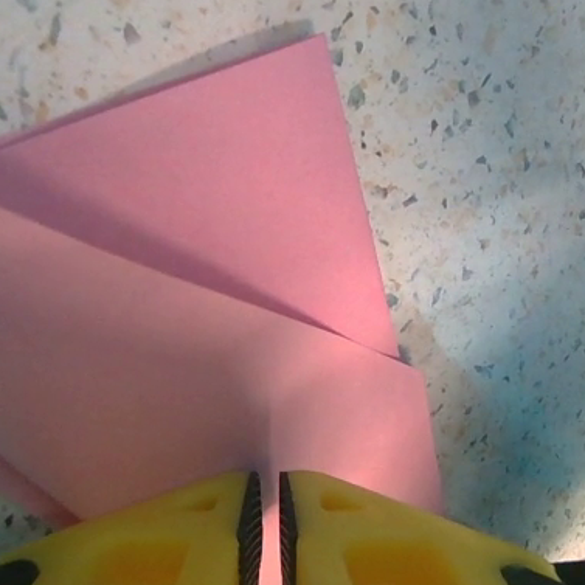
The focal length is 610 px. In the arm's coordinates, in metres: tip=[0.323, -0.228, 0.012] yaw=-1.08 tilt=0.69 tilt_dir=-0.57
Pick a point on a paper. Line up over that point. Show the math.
Paper: at (151, 326)
Going straight down, the gripper lands at: (262, 496)
Offset right in the image ≈ -0.018 m
Offset up in the image ≈ 0.030 m
Image right, in the arm's axes = (cos(yaw), sin(yaw)) = (cos(-1.08), sin(-1.08)) = (0.471, -0.882)
Image up, in the arm's axes = (-sin(yaw), cos(yaw)) = (0.882, 0.471)
Move = offset right × image right + offset up × image up = -0.018 × (0.471, -0.882) + 0.030 × (0.882, 0.471) = (0.018, 0.030) m
New position = tip + move = (0.323, -0.228) + (0.018, 0.030) = (0.341, -0.198) m
Distance to move = √(0.018² + 0.030²) = 0.035 m
Already lined up (within 0.02 m)? 0.035 ≥ 0.02, so no
